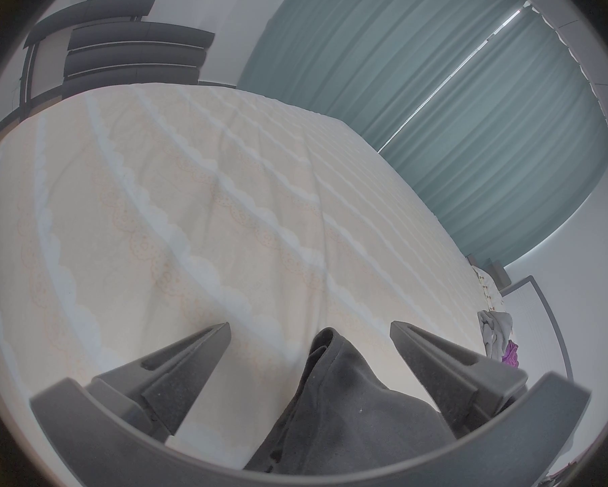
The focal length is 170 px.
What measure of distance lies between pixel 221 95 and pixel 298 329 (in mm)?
426

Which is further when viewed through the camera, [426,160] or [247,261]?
[426,160]

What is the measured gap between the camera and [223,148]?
0.186 metres

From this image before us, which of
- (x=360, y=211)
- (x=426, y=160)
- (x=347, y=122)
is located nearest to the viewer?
(x=360, y=211)

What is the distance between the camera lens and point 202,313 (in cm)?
9.3

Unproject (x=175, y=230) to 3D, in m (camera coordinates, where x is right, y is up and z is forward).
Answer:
(-0.091, 0.009, 0.107)

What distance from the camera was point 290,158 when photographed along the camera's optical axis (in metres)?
0.255

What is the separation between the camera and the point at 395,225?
1.165 feet

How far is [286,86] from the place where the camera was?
1272 millimetres

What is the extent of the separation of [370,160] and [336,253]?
637 mm

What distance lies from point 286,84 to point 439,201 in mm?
1716

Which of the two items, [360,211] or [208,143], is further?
[360,211]

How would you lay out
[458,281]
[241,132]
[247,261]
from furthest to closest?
1. [458,281]
2. [241,132]
3. [247,261]

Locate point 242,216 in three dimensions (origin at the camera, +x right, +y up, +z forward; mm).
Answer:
(-54, 24, 148)

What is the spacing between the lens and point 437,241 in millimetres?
572

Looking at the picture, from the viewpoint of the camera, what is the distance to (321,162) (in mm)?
313

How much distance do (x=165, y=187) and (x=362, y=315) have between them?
21.3cm

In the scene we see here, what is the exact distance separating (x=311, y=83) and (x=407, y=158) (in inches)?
40.96

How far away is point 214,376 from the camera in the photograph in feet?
0.254

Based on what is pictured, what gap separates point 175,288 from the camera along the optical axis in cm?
9.1

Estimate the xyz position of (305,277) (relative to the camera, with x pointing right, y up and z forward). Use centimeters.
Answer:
(0.1, -2.9, 14.7)

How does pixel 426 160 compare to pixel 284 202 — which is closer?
pixel 284 202

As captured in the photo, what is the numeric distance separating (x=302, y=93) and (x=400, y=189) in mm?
1304
